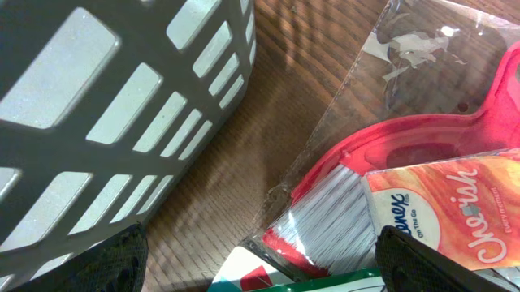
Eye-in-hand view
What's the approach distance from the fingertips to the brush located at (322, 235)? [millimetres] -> 57 mm.
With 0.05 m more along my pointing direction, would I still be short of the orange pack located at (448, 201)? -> no
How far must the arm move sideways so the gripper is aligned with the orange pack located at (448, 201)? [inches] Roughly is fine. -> Roughly 4 in right for the orange pack located at (448, 201).
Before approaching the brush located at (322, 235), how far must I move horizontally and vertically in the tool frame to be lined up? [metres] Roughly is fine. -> The in-plane displacement from the gripper axis to the brush located at (322, 235) amounts to 0.04 m right and 0.05 m down.
